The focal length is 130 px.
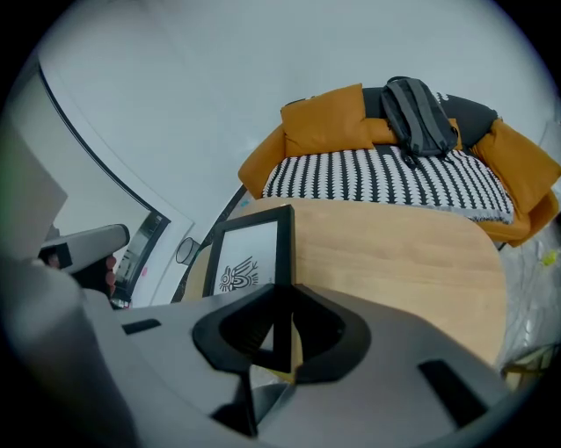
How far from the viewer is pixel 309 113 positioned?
0.623 m

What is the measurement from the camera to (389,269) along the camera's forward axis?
0.238m

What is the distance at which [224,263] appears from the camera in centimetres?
13.8

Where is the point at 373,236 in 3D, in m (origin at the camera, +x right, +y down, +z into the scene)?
(0.233, 0.033, 0.291)

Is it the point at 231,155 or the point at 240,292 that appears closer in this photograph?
the point at 240,292

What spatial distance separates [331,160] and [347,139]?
5.81 inches

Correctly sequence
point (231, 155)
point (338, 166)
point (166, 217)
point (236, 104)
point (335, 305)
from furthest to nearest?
1. point (231, 155)
2. point (166, 217)
3. point (236, 104)
4. point (338, 166)
5. point (335, 305)

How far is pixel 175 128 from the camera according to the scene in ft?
2.549

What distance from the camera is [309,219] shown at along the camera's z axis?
40.1 centimetres

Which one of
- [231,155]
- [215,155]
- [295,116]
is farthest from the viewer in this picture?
[231,155]

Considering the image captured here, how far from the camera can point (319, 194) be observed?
0.558 m

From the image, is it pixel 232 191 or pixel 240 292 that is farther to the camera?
pixel 232 191

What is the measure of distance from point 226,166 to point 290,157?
0.791m

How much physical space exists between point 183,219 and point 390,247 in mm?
1385

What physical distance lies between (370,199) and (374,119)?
54.6 cm

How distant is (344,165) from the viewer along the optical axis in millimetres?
569

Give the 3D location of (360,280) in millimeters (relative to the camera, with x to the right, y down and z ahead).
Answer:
(177, 128, 256)

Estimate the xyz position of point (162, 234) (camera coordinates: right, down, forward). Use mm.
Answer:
(-1144, 103, 1036)

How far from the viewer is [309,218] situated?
1.320 ft

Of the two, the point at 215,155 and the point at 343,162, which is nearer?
the point at 343,162

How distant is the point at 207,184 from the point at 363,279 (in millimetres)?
1359

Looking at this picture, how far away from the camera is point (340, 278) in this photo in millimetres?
278

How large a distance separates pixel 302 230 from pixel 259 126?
1.134m
